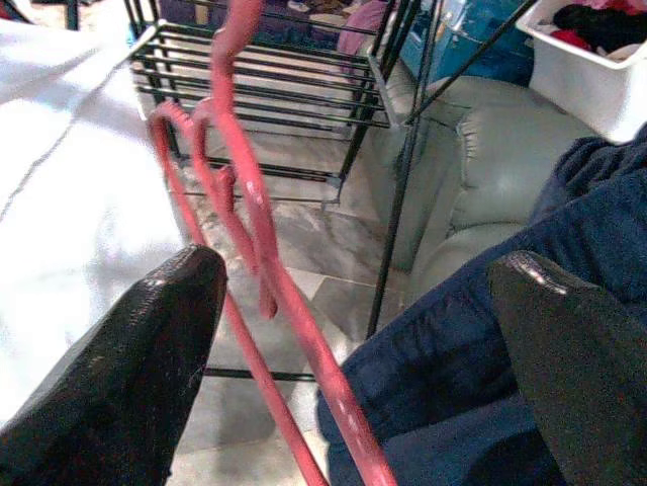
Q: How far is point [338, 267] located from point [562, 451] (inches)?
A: approximately 39.1 inches
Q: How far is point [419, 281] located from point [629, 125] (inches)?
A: approximately 18.3 inches
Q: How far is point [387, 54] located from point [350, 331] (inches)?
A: approximately 25.5 inches
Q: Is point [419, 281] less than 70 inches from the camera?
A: yes
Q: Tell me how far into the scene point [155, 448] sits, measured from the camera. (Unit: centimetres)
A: approximately 6.9 centimetres
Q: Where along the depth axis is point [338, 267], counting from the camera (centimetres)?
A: approximately 107.1 centimetres
